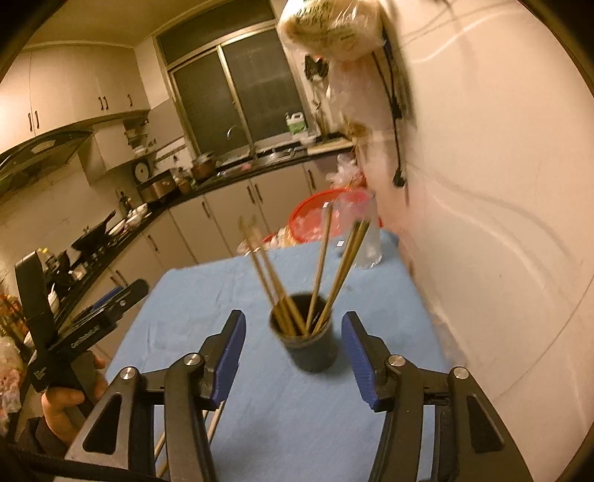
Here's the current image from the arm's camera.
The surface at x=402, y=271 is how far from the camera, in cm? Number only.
41.9
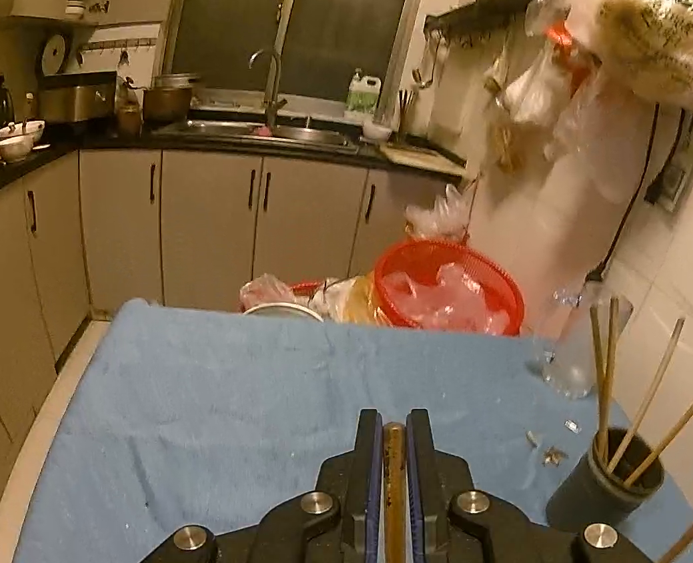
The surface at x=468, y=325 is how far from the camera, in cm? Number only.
73.1
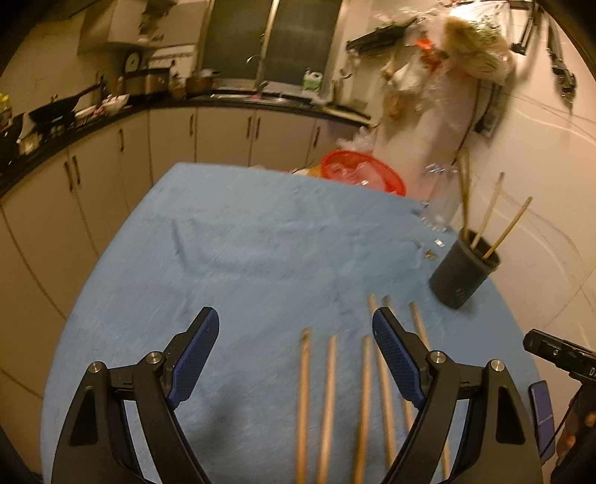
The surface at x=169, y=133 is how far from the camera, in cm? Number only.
116.0
